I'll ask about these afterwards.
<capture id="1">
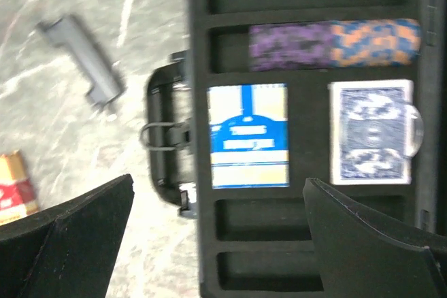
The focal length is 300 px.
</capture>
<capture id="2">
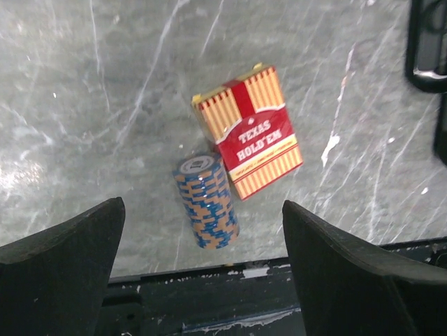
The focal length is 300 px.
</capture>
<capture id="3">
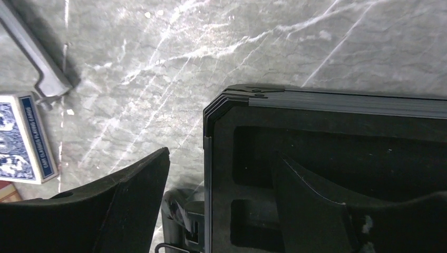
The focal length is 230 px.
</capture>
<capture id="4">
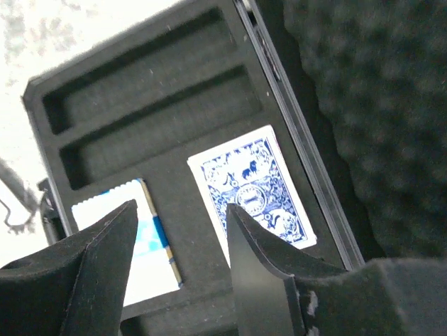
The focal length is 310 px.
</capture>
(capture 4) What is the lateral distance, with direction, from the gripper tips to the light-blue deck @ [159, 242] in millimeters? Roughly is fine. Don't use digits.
twenty millimetres to the left

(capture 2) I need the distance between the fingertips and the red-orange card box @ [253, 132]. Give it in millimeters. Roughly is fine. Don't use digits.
one hundred six millimetres

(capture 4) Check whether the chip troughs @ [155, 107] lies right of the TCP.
no

